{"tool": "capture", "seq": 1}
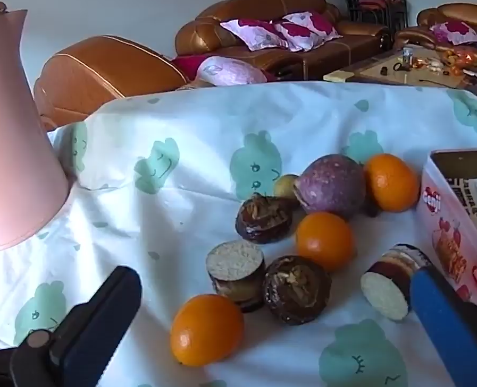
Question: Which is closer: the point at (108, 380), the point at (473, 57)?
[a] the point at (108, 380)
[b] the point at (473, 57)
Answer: [a]

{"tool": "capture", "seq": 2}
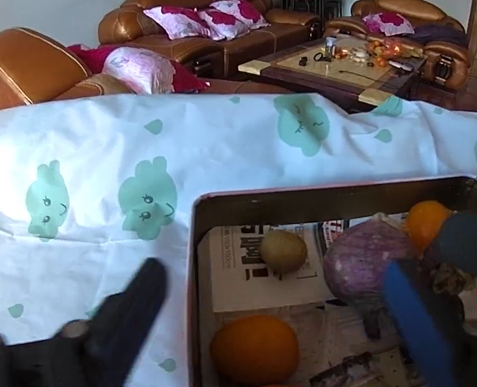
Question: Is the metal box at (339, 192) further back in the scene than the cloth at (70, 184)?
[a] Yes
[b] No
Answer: [b]

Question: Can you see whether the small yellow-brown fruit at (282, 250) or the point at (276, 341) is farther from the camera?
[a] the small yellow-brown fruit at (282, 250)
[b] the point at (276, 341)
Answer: [a]

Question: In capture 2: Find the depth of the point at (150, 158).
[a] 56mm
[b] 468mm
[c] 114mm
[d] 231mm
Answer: [d]

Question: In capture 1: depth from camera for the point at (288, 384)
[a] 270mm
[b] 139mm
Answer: [b]

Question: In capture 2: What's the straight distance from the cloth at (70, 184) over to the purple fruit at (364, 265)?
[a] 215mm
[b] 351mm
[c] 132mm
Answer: [a]

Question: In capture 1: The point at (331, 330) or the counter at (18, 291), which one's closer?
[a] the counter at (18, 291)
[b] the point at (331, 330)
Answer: [b]

